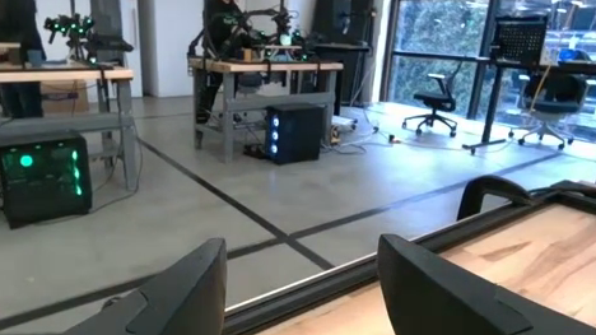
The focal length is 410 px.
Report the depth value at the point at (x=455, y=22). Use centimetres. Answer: 547.7
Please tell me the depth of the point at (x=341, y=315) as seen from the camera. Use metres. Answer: 0.396
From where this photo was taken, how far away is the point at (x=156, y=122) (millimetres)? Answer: 4724
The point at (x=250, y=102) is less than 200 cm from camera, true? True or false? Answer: False.
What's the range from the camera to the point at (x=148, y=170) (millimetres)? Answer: 3252
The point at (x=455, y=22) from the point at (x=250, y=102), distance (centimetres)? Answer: 336.7
